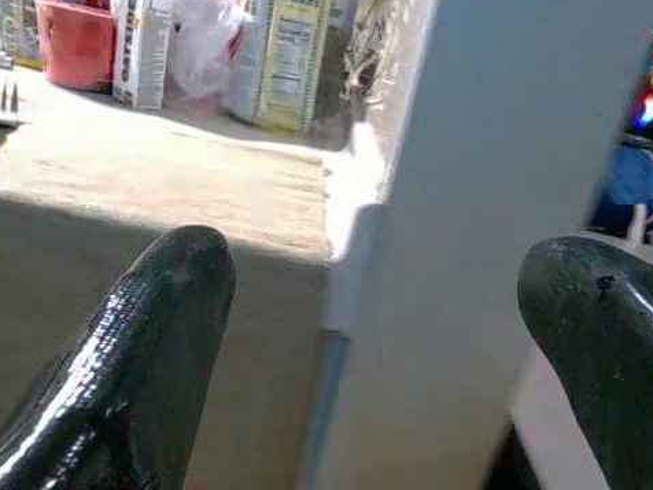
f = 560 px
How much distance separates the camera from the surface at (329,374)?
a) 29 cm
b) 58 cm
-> a
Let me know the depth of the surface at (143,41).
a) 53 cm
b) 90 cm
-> a
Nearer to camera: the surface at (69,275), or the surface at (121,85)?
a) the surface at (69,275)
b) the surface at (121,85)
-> a
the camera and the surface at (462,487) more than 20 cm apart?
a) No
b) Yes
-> b
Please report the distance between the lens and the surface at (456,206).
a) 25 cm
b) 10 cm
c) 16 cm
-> a
